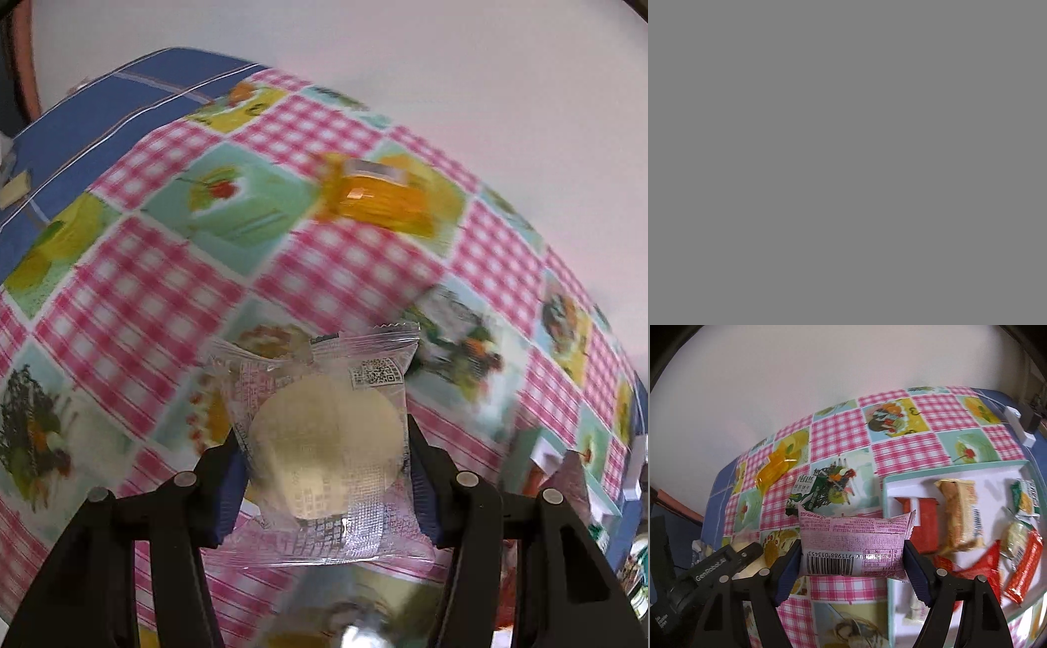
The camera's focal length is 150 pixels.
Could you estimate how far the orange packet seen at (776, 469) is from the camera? Approximately 11.3 in.
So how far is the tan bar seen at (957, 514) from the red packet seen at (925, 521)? Approximately 1.6 in.
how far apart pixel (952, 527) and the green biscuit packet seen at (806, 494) Approximately 8.2 in.
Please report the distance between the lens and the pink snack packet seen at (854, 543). Approximately 4.1 in.
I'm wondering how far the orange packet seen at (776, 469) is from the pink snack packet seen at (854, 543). Approximately 10.2 in.
